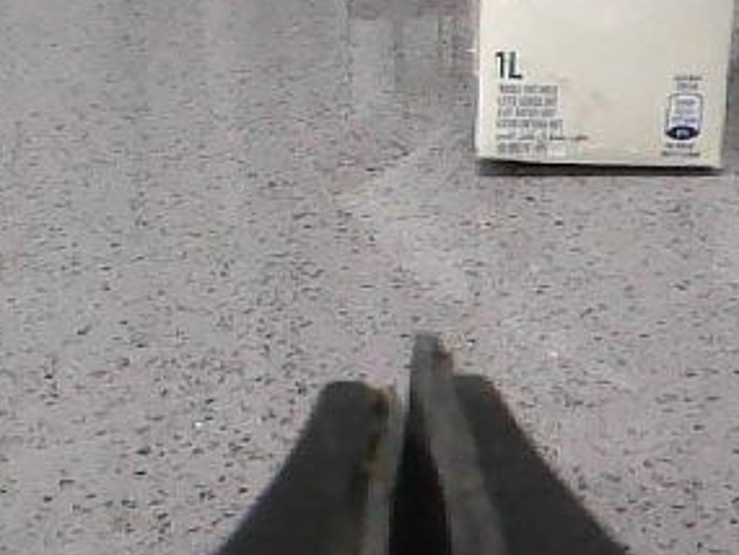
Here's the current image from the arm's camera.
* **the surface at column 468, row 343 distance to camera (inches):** 11.9
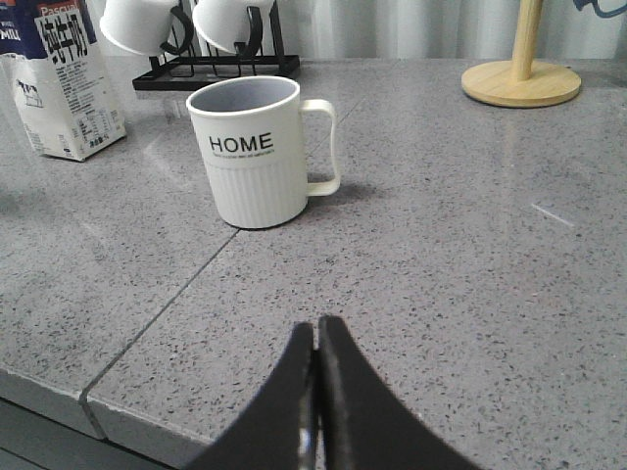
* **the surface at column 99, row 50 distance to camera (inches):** 20.0
